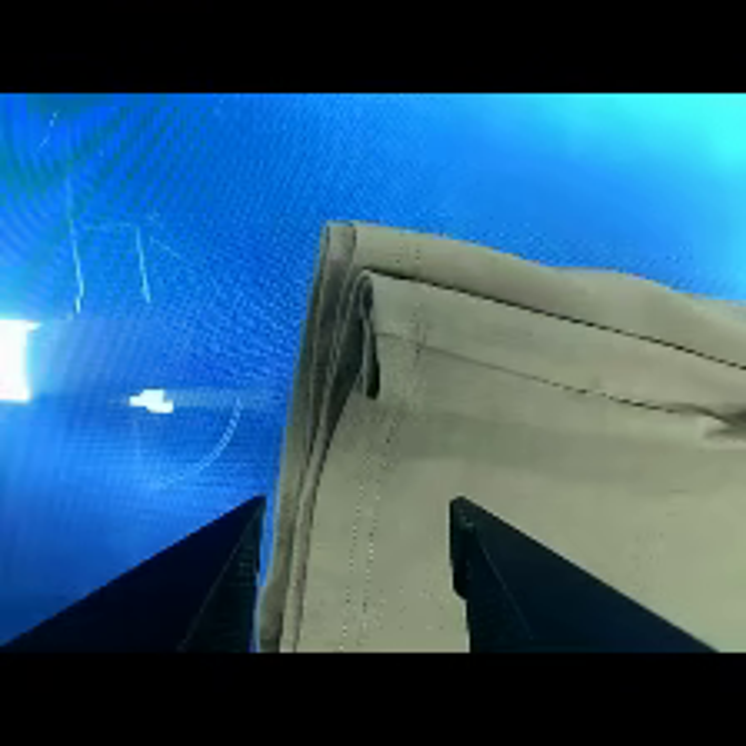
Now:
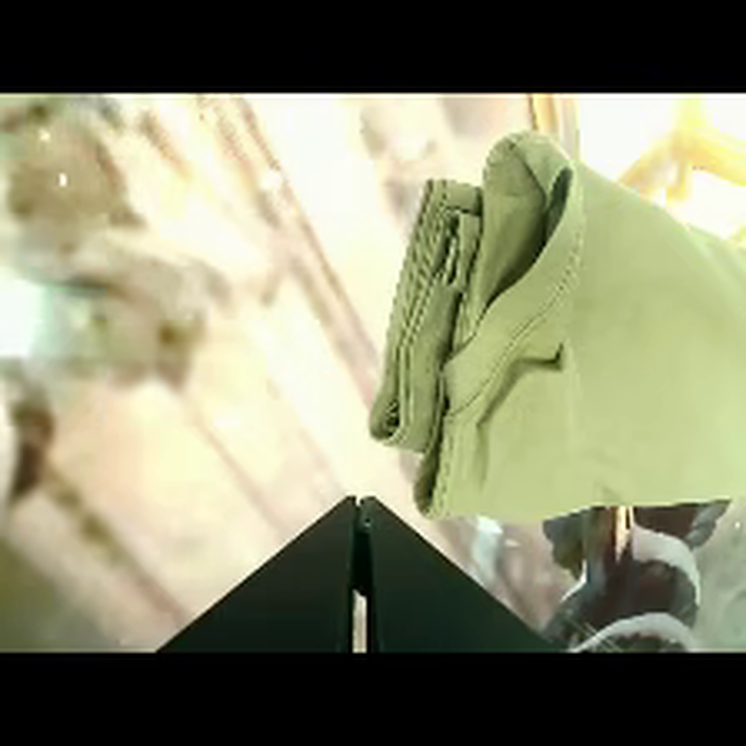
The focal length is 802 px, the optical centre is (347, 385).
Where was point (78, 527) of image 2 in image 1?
out of view
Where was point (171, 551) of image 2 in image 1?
out of view
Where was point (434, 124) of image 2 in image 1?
out of view
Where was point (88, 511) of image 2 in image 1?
out of view
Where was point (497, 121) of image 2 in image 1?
out of view
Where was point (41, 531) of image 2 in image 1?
out of view
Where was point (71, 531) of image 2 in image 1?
out of view
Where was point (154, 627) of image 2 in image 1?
out of view
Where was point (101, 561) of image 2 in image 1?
out of view
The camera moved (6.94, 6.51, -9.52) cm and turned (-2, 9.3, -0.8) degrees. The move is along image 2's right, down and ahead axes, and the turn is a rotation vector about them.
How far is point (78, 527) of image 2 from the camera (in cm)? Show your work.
In image 1: out of view, so can't triangulate
Depth ~ 39.7 cm
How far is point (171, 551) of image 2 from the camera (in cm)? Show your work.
In image 1: out of view, so can't triangulate
Depth ~ 42.2 cm
